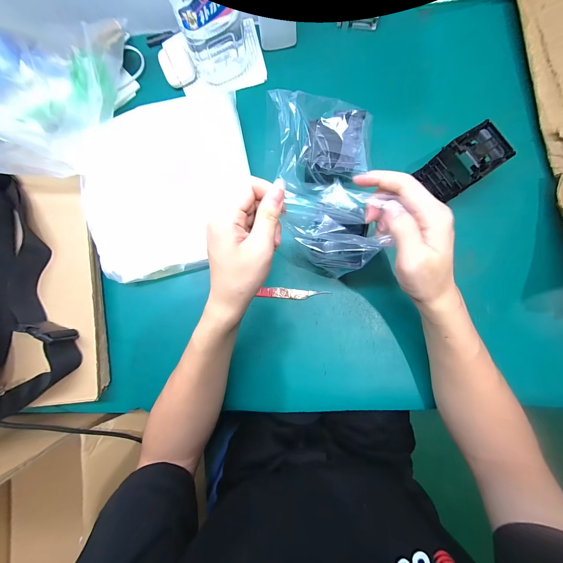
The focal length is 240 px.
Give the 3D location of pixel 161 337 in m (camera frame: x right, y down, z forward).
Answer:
(-0.194, 0.090, 0.388)

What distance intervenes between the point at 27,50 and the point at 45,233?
22.3 centimetres

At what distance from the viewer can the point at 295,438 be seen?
0.398m

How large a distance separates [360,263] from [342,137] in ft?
0.522

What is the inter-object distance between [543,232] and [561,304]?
9.9 cm

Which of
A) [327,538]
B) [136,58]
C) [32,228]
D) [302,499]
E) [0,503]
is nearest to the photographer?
[327,538]

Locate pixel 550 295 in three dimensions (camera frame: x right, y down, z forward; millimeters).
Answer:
(364, 19, 325)

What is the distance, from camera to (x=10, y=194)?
335 millimetres

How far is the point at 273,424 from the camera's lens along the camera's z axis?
0.410m

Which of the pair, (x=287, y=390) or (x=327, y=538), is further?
(x=287, y=390)

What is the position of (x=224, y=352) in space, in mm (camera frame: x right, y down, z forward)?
(-63, 78, 265)

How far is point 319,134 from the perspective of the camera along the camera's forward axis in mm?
289

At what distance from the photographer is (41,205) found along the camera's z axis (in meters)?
0.344

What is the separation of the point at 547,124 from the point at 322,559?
58.0 centimetres

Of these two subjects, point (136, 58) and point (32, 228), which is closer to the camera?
point (32, 228)

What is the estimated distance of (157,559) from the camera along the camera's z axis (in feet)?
0.704

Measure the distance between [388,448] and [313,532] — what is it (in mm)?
174

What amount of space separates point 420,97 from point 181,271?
445 millimetres

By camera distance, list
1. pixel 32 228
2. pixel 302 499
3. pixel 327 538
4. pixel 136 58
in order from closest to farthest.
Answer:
pixel 327 538 → pixel 302 499 → pixel 32 228 → pixel 136 58

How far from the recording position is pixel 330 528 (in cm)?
25.7

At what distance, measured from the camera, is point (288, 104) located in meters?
0.255

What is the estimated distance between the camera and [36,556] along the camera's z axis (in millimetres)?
592

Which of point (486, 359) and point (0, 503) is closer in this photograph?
point (486, 359)
